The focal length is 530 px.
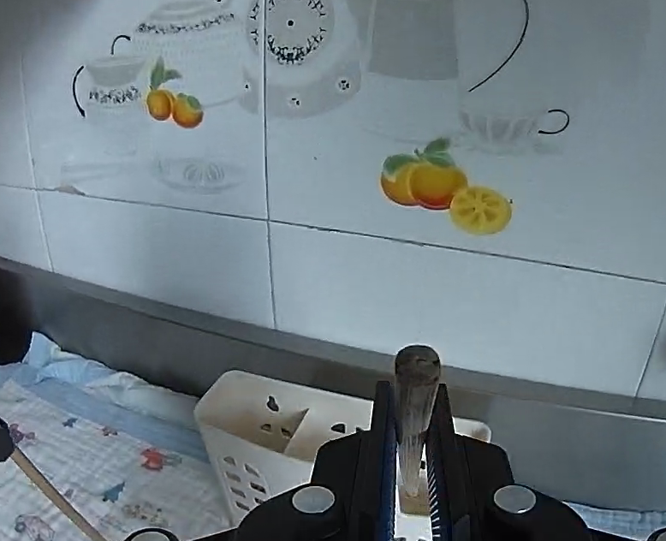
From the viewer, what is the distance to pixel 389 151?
378 mm

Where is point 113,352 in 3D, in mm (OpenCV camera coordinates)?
(-257, 93, 570)

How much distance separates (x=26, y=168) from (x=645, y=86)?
24.82 inches

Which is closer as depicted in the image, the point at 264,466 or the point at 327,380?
the point at 264,466

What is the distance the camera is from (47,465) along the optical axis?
461 millimetres

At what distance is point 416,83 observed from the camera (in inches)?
13.72

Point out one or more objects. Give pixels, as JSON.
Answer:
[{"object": "holder", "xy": [268, 437]}]

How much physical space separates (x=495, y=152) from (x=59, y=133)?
0.444 meters

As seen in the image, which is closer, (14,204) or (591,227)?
(591,227)

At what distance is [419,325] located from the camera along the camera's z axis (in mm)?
430

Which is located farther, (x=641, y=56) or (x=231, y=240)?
(x=231, y=240)

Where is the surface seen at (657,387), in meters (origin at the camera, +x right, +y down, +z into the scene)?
(0.264, 0.099, 0.368)

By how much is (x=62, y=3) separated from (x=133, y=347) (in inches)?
14.67

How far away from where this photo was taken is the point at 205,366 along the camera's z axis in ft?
1.680

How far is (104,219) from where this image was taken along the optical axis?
1.727 ft

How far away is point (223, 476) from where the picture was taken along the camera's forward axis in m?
0.364

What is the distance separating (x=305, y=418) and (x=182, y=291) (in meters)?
0.219

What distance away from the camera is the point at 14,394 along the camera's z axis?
55.4 cm
